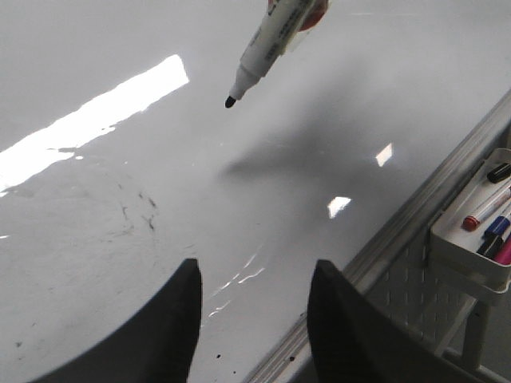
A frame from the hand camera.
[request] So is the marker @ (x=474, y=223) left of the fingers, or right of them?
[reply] Right
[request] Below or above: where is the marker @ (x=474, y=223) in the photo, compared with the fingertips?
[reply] Above
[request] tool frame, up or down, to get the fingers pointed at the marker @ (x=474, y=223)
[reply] Down
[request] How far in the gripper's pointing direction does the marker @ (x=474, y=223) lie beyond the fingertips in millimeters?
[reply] About 313 mm
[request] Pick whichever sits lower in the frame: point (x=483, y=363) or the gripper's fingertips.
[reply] Point (x=483, y=363)
